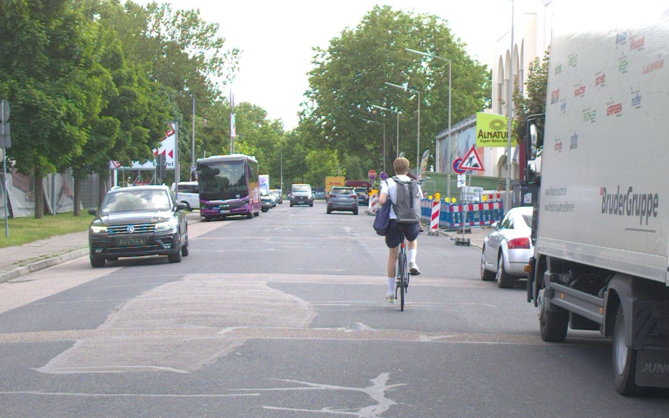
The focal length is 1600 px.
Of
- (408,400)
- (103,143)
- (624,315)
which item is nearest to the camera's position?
(408,400)

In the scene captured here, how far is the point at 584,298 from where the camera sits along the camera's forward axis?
14331mm

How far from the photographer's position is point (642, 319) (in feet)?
37.6

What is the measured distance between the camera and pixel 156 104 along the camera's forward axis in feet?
236

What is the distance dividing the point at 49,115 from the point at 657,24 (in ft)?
139

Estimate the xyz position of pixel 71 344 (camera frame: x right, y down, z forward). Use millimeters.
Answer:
(-2510, 1285, 15226)

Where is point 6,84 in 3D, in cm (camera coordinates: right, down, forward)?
(-1059, -401, 5159)

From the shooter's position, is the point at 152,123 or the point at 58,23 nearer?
the point at 58,23

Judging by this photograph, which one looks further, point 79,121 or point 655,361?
point 79,121

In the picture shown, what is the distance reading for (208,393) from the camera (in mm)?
11562

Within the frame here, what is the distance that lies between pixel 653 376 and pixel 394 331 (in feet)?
18.1

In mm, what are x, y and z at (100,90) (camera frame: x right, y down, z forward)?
(-7919, -3992, 54084)

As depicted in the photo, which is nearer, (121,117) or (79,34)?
(79,34)

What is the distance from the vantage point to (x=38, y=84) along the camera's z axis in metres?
52.9

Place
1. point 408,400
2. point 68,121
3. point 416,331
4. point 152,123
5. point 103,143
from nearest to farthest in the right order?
point 408,400 → point 416,331 → point 68,121 → point 103,143 → point 152,123

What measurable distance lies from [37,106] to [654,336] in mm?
42238

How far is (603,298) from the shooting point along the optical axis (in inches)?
512

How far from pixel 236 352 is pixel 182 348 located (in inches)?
23.9

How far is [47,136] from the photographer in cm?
5220

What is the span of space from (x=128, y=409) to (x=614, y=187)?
4.20 metres

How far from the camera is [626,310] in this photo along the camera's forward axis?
12508 mm

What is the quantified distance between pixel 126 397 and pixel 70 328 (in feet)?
19.2

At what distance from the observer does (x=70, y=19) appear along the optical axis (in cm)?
5480
